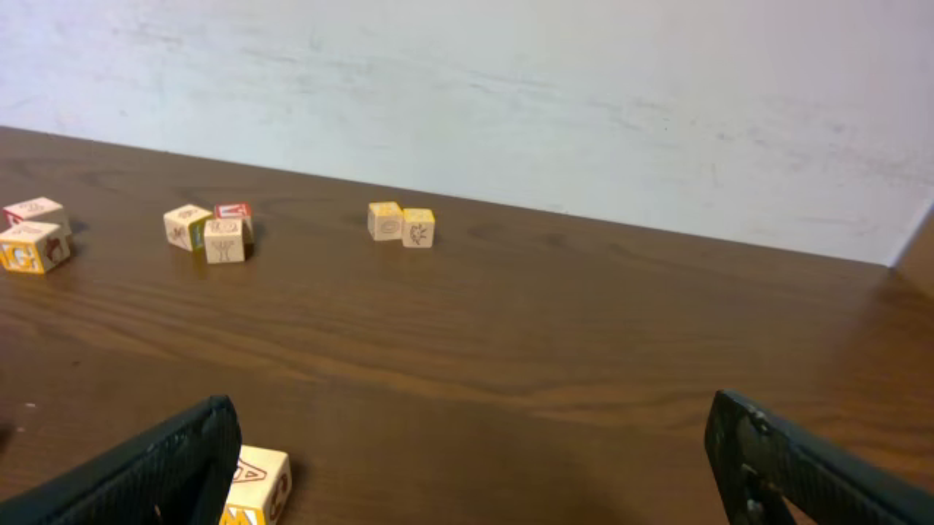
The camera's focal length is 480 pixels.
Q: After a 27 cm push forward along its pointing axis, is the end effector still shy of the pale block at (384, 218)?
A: Yep.
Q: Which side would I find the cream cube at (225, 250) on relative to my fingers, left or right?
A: left
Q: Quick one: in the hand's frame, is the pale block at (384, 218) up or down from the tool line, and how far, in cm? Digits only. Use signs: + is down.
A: 8.6
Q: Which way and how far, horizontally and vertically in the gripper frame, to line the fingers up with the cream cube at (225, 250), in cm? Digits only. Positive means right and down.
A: (-20.7, 8.9)
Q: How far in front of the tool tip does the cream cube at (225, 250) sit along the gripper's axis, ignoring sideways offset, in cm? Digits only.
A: 30.0
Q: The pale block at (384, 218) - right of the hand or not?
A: Nope.
